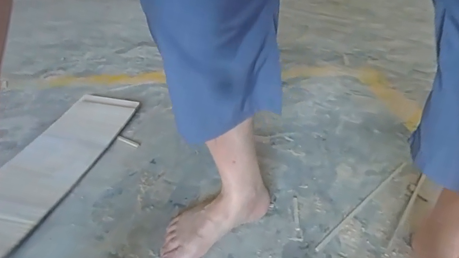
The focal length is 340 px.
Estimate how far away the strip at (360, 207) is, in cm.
77.3
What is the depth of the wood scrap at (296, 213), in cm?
74.5
